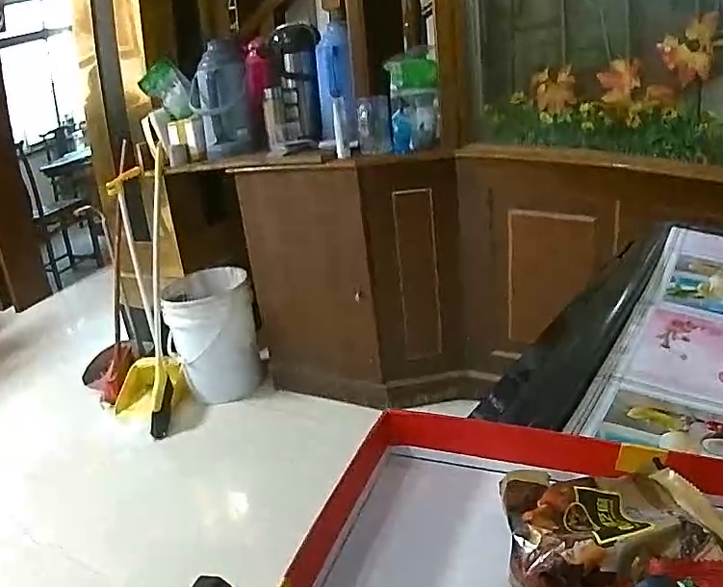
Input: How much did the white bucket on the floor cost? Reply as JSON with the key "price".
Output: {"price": "can't tell from the photo"}
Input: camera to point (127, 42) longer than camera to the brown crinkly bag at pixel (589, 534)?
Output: yes
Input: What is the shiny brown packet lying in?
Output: A shallow box with red sides
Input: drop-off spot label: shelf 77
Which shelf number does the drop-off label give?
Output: The drop-off label gives shelf 77.
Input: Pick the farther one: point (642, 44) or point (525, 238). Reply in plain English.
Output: Between point (642, 44) and point (525, 238), the more distant from the lens is point (525, 238).
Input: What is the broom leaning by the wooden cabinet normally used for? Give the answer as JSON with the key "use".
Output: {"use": "sweeping floors"}
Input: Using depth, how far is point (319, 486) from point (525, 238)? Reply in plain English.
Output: The distance separating point (319, 486) and point (525, 238) is roughly 0.83 m.
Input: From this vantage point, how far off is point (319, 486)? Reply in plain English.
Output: In this image, the depth of point (319, 486) is roughly 1.48 m.
